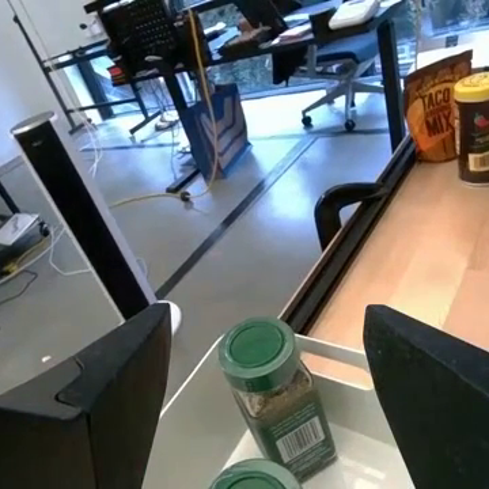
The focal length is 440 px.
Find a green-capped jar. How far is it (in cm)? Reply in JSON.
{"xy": [269, 395], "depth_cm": 23.5}
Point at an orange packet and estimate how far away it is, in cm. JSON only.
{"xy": [432, 109], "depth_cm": 51.0}
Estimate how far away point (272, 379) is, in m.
0.227
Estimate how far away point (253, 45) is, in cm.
198.1
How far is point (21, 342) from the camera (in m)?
2.089
